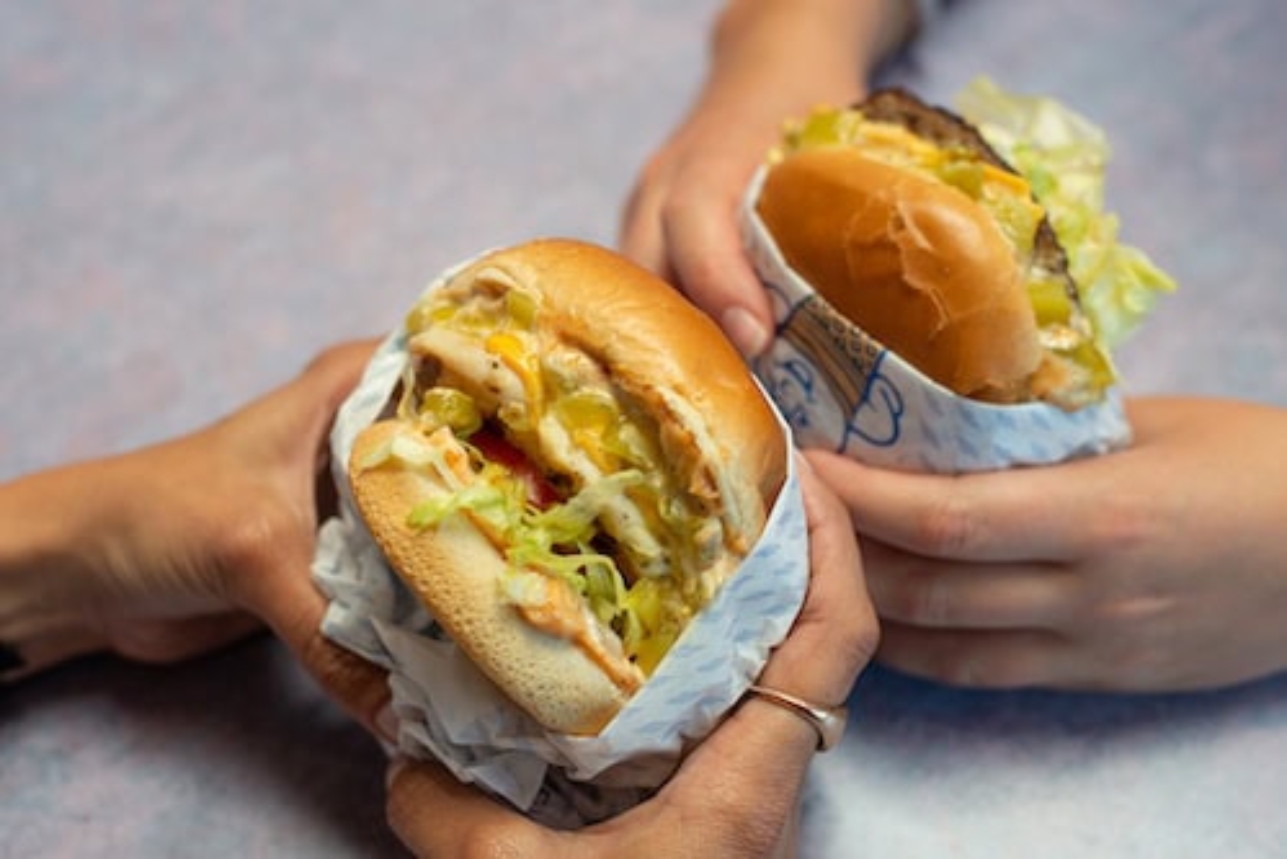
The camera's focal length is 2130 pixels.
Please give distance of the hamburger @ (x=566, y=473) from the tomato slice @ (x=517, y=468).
Looks like 17 millimetres.
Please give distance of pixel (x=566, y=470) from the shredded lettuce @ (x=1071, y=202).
Looks like 201 millimetres.
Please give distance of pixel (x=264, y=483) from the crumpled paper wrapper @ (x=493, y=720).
Looks like 113 millimetres.
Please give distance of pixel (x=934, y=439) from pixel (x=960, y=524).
Looks like 25 millimetres.
